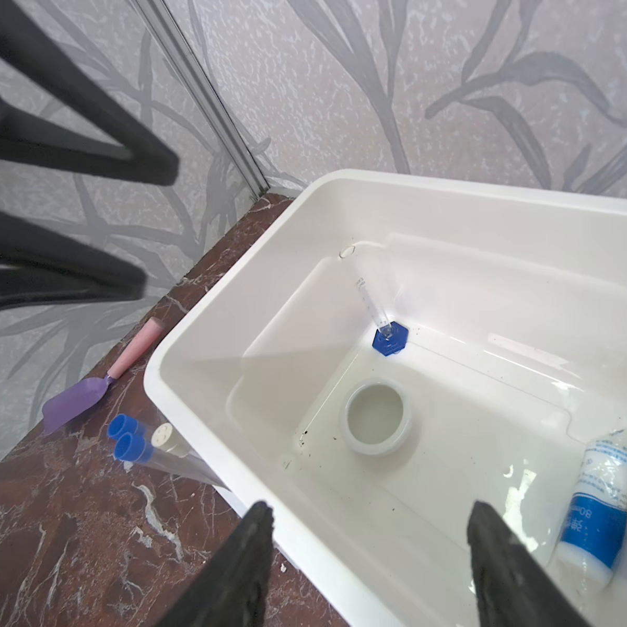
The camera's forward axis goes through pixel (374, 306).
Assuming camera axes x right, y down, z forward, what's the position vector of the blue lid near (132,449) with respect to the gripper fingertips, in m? (-0.150, 0.031, 0.134)
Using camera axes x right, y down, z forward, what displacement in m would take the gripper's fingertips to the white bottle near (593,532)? (0.150, 0.082, 0.137)
